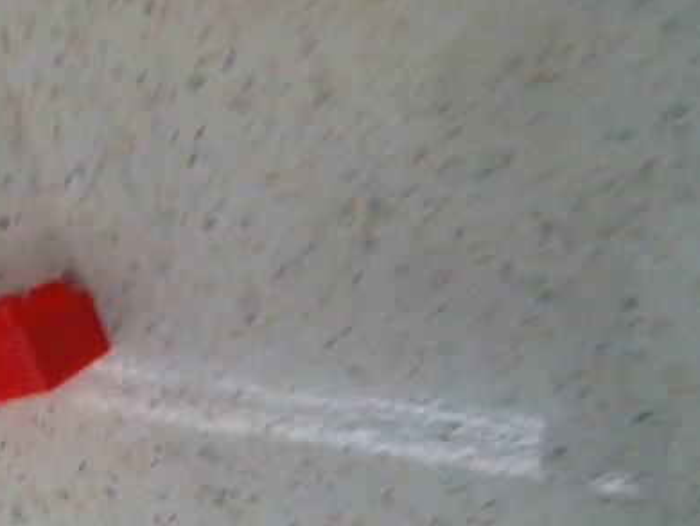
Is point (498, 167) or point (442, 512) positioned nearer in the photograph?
point (498, 167)

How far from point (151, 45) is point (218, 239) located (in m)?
0.050

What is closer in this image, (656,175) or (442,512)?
(656,175)

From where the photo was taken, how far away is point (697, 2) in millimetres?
152

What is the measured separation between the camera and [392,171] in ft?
0.555

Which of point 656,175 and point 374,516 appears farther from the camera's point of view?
point 374,516

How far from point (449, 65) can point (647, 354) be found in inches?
3.14

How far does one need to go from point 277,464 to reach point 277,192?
0.075 meters

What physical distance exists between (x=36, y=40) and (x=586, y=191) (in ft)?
0.457

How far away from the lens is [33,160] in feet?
0.607

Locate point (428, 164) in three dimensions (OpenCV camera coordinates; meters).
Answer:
(0.017, -0.022, 0.168)

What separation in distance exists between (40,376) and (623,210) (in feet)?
0.461

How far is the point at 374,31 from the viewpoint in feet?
0.535

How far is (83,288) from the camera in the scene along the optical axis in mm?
191

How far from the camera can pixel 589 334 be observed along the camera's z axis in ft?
0.557

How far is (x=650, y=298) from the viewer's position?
16.6cm

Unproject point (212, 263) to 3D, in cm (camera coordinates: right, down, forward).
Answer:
(-3.6, 0.0, 18.2)

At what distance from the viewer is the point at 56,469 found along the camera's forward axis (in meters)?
0.207

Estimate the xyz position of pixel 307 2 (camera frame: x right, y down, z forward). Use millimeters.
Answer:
(-10, -59, 164)

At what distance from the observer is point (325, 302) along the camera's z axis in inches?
7.06

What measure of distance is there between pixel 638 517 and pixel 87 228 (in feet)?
0.527
